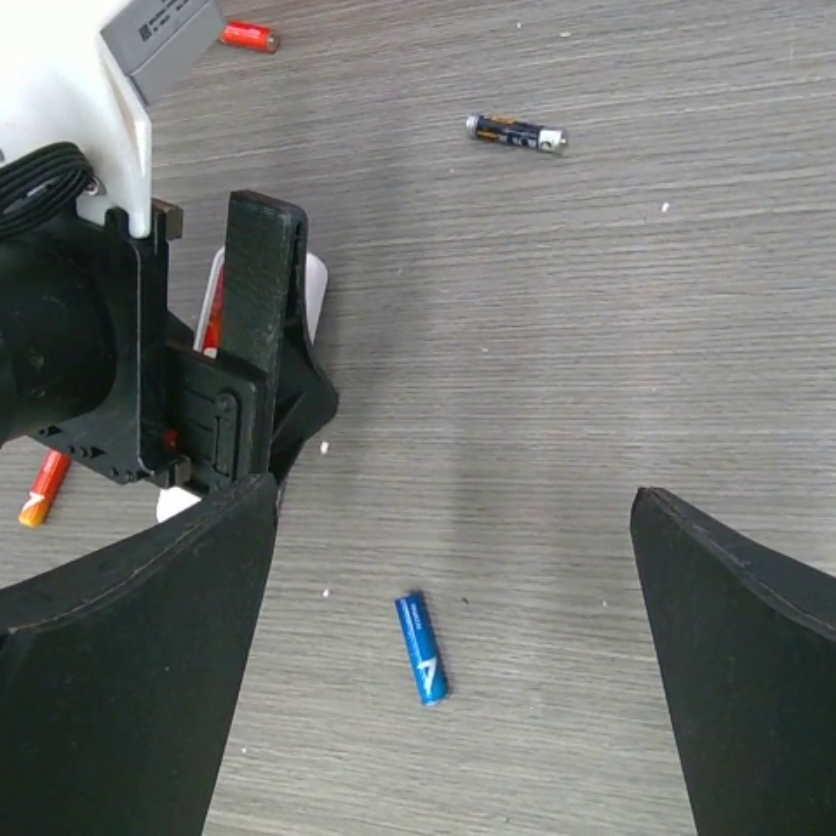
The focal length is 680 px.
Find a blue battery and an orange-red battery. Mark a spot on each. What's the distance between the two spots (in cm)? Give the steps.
Blue battery: pixel (429, 671), depth ≈ 26.4 cm
Orange-red battery: pixel (246, 35), depth ≈ 32.5 cm
Gap in the image plane ≈ 29.6 cm
Depth gap = 32.5 - 26.4 = 6.1 cm
Straight-line distance = sqrt(gap in the image plane^2 + depth gap^2) = sqrt(29.6^2 + 6.1^2) = 30.2 cm
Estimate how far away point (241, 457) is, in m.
0.213
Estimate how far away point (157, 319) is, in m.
0.196
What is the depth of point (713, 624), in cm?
10.3
